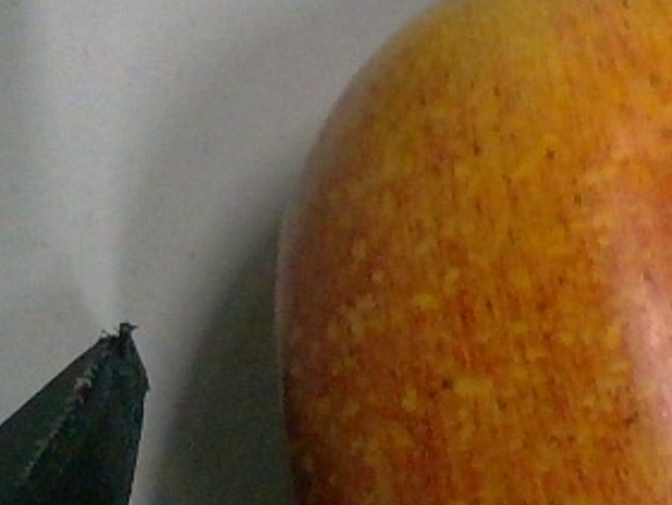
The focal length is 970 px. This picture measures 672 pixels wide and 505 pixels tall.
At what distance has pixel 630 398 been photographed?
66 millimetres

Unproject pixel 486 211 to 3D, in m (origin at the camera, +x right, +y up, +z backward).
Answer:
(0.011, 0.003, -0.071)

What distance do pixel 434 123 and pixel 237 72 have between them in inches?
2.39

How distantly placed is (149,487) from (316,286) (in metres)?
0.050

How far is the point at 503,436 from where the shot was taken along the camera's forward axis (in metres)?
0.068

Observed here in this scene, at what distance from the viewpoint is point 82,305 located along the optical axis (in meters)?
0.124

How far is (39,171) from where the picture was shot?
128mm

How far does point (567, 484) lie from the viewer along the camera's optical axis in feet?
0.215

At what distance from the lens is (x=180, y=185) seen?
0.126 meters

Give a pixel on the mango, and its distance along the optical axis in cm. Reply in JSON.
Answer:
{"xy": [615, 350], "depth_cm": 6.7}

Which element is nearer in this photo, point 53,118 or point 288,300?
point 288,300

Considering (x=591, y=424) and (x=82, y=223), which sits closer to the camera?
(x=591, y=424)

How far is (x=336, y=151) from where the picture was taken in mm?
82

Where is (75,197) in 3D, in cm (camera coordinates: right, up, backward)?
(-3.3, 0.7, -12.7)

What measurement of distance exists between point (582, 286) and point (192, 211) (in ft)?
0.224

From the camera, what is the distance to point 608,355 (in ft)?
0.218

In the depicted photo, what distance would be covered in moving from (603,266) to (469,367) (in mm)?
12
